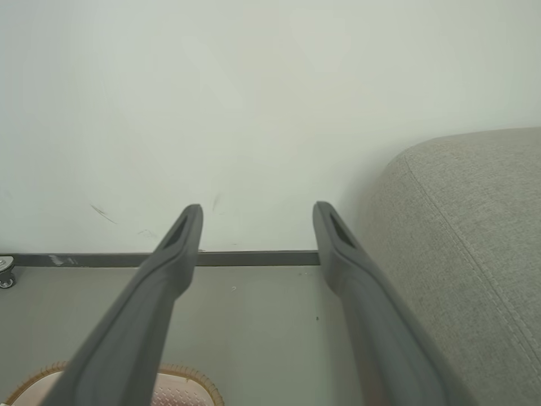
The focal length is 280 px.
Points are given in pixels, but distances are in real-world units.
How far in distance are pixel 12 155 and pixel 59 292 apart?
1.077ft

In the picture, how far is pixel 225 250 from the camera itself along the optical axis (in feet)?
2.01

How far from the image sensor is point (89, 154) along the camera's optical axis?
1.538 ft

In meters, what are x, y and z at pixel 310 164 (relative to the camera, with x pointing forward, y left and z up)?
(0.467, -0.066, 0.063)

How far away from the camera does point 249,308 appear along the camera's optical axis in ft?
1.83

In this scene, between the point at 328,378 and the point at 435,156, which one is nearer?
the point at 435,156

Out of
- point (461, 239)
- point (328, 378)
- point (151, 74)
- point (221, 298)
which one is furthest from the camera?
point (221, 298)

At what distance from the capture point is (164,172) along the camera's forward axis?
0.49m

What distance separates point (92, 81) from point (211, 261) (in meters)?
0.42

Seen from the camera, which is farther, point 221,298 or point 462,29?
point 221,298

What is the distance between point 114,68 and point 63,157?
211 mm

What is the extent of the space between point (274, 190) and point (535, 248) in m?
0.35

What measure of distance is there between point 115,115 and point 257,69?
23.8 cm

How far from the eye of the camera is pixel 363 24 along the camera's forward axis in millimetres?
341

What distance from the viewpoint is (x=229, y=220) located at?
0.55m

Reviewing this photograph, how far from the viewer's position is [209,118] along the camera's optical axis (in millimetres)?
423

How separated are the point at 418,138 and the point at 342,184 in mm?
128

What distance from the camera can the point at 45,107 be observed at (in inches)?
16.36

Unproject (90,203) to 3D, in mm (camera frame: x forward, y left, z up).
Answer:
(540, 369, -1)

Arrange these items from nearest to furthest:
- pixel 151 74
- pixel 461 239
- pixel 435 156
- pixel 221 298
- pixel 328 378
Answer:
pixel 461 239 < pixel 435 156 < pixel 151 74 < pixel 328 378 < pixel 221 298

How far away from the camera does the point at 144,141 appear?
1.476 ft

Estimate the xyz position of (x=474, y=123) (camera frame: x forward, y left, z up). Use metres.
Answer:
(0.415, -0.286, 0.112)
